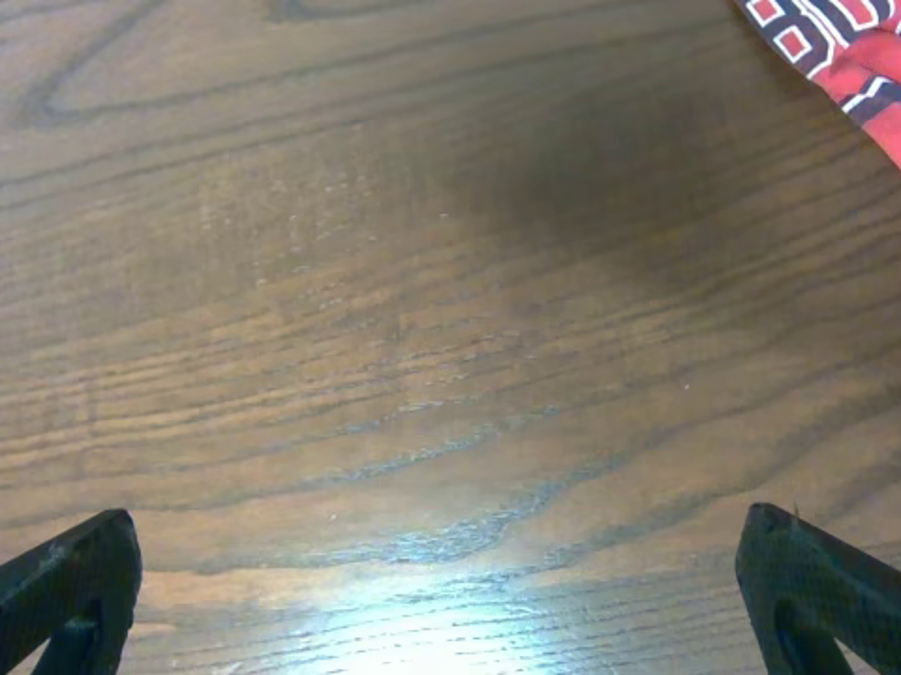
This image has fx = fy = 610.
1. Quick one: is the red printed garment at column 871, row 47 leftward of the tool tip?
No.
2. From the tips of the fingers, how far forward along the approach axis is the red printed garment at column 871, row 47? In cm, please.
14.7 cm in the pointing direction.
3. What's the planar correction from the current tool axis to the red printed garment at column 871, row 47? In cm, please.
The gripper should go 14.2 cm to the right and 7.5 cm up.
